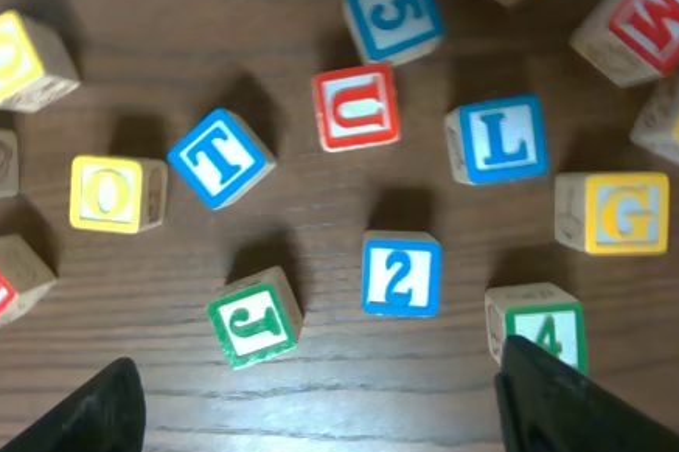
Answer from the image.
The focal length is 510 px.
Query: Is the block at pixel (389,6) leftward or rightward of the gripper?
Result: right
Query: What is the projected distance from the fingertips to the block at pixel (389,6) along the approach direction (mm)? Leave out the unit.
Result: 133
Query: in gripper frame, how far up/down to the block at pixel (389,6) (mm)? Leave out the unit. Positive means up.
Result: 61
